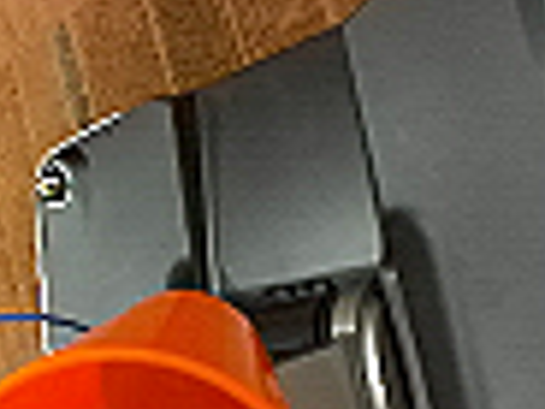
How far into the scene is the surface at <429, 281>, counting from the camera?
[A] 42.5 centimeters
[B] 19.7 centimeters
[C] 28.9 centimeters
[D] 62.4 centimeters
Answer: [A]
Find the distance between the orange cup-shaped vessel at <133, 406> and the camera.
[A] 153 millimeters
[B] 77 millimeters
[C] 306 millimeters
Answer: [A]
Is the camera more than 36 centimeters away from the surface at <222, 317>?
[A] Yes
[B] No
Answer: [B]
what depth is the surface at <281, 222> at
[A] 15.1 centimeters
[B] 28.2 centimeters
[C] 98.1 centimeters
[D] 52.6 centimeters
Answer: [D]
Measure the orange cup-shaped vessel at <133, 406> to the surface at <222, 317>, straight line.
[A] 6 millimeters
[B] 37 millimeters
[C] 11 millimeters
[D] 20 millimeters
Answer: [B]
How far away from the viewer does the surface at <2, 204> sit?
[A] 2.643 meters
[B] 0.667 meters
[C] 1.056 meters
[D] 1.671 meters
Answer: [C]
